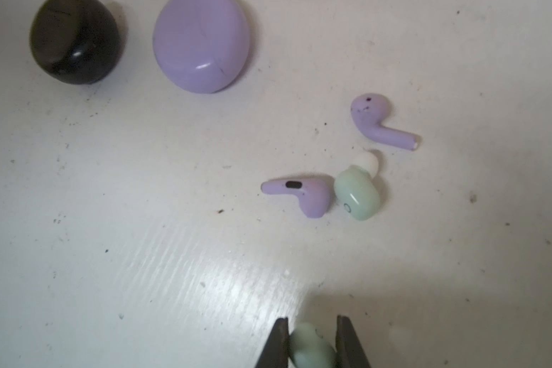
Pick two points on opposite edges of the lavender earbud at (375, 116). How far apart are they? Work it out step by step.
Actual size ≈ 2.7 cm
Opposite edges: (358, 96), (400, 147)
Size in the image = sqrt((400 - 358)^2 + (147 - 96)^2) = 66 px
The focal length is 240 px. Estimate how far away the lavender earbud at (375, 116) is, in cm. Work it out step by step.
Depth = focal length * actual size / size in the image = 240 * 2.7 / 66 = 9.8 cm
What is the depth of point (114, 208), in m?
0.130
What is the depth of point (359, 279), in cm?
10.5
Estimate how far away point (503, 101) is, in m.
0.102
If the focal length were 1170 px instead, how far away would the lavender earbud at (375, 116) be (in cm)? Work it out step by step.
Depth = focal length * actual size / size in the image = 1170 * 2.7 / 66 = 47.9 cm
